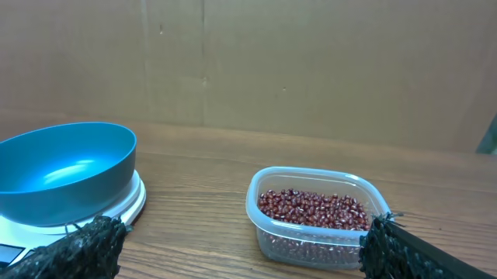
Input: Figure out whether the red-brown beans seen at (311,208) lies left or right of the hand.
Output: Right, I think.
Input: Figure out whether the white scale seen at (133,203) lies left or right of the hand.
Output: Left, I think.
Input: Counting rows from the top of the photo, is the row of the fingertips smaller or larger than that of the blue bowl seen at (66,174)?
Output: The row number is larger for the fingertips.
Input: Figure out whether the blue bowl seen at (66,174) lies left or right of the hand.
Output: Left, I think.
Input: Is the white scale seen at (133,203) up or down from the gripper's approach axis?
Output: It's down in the gripper's frame.
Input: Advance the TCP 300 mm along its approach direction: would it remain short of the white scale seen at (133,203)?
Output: No.
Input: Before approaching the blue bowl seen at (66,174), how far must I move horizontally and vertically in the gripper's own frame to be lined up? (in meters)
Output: Go 0.261 m left and 0.126 m down.
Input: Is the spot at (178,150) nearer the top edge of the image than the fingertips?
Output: Yes.
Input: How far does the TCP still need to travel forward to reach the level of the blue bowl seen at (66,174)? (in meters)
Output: 0.232 m forward.
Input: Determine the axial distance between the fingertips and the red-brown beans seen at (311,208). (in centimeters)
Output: Something like 17.8 cm.
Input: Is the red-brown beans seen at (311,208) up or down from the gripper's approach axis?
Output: You'd move down.
